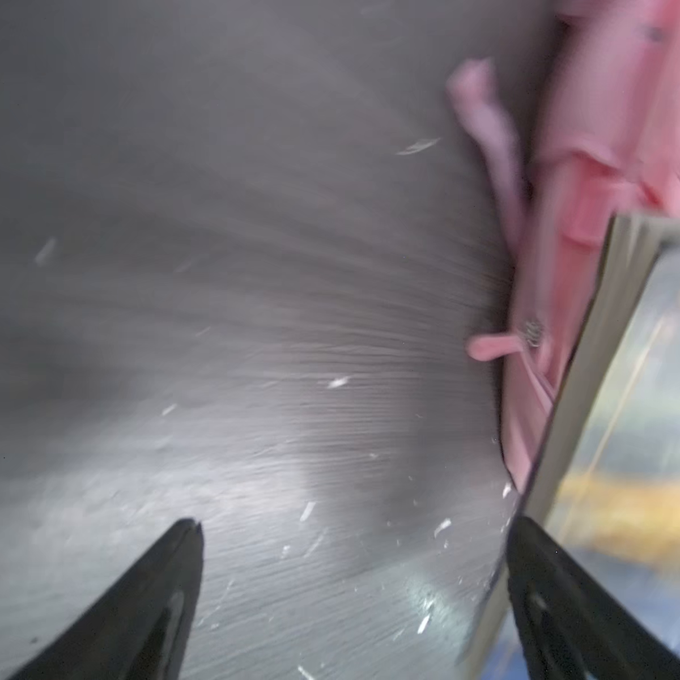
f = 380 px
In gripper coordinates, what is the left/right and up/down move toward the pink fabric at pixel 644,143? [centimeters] 16.6 to the right, 7.8 up
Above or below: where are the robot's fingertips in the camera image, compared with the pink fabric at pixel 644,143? below
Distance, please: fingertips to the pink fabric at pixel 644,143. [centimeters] 24.8
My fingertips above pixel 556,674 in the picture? yes
